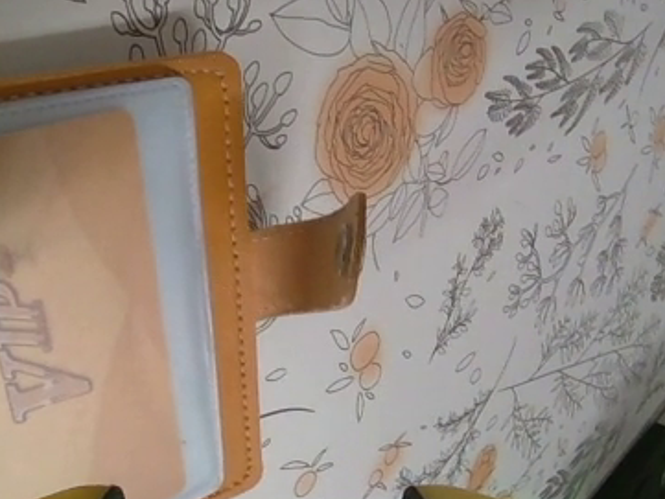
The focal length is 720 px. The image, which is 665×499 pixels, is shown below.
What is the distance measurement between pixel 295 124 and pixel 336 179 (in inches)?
0.85

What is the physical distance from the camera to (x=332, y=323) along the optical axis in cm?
20.0

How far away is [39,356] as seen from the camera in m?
0.12

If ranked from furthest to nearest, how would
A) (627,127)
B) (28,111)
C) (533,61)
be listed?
(627,127)
(533,61)
(28,111)

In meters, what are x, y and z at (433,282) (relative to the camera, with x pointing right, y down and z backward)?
(0.031, 0.010, -0.231)

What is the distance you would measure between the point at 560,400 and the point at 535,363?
4.0 cm

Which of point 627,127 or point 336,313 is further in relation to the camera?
point 627,127

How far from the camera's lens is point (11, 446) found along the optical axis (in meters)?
0.12

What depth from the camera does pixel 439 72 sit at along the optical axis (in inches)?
8.14

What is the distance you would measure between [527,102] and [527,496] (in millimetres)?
182

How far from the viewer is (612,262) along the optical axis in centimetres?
33.0

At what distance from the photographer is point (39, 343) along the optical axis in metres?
0.12

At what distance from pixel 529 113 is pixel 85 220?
17.0cm

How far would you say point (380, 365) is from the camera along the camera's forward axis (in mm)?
222

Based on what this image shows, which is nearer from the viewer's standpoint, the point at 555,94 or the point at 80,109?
the point at 80,109

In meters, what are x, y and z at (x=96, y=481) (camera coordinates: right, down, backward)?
(-0.047, 0.047, -0.139)

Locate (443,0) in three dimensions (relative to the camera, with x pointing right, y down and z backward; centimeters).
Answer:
(3.0, -6.8, -20.0)

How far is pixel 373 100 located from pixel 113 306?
0.09 m

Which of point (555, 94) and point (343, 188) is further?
point (555, 94)

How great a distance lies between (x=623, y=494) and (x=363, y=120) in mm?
309

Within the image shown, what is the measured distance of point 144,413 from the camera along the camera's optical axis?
0.14 metres

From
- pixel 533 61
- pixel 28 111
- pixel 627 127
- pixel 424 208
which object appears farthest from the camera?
pixel 627 127

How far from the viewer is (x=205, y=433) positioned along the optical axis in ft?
0.52
